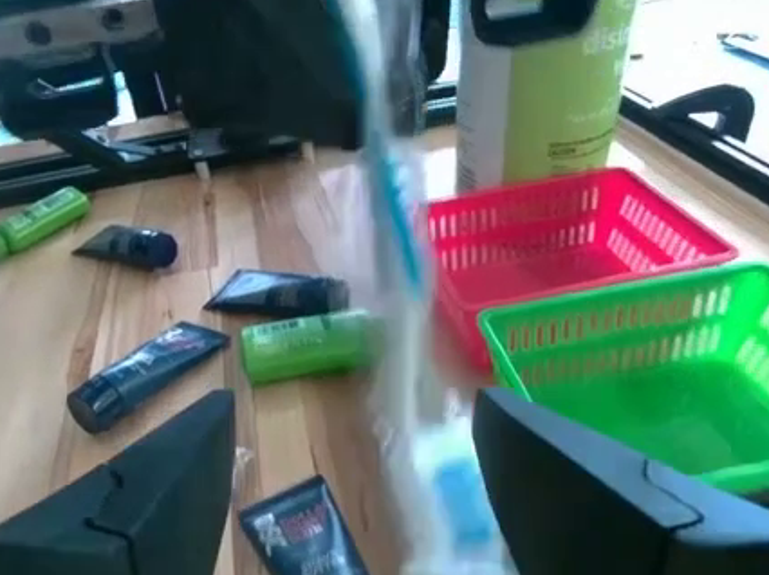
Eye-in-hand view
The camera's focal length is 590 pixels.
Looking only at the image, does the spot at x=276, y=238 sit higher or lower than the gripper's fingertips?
The spot at x=276, y=238 is higher in the image.
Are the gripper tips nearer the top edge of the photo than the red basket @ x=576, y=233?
No.
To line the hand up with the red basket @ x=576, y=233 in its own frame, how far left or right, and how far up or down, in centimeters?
Move 16.9 cm right and 3.5 cm down.
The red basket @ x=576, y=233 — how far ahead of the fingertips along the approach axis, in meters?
Around 0.294 m forward.
